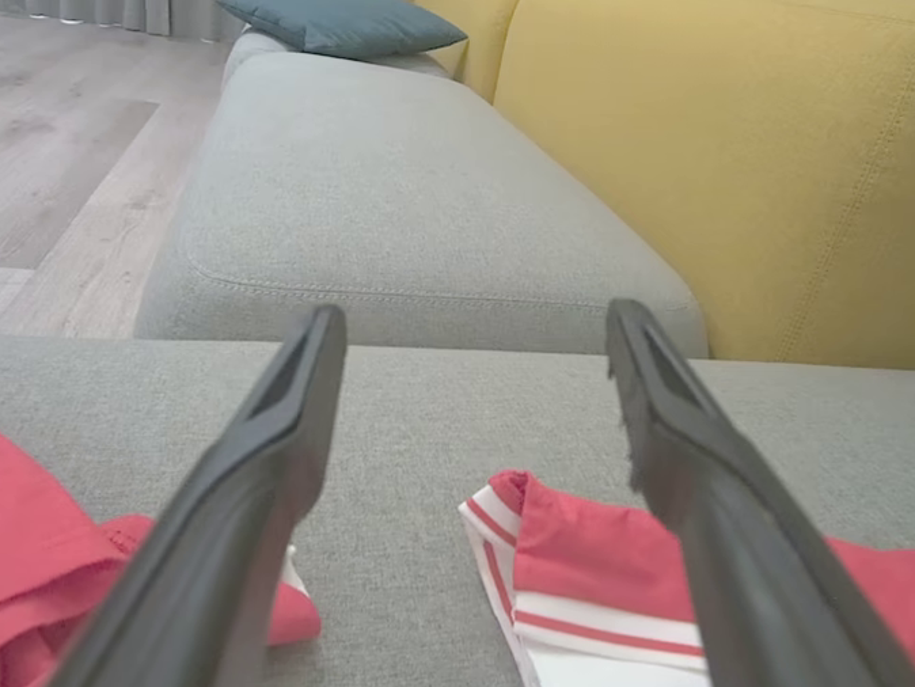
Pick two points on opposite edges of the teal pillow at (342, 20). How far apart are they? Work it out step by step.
Physical size ≈ 55.6 cm
Edge pixels: (236, 17), (453, 25)
Size in the image = √((453 − 236)² + (25 − 17)²) = 217 px
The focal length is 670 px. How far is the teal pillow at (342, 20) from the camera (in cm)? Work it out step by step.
Distance = focal length × physical size ÷ size in the image = 670 × 55.6 ÷ 217 = 171.7 cm
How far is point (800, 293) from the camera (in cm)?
66.9
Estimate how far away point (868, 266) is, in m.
0.641
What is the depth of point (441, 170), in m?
0.818
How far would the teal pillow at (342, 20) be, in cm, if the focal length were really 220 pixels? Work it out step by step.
Distance = focal length × physical size ÷ size in the image = 220 × 55.6 ÷ 217 = 56.4 cm
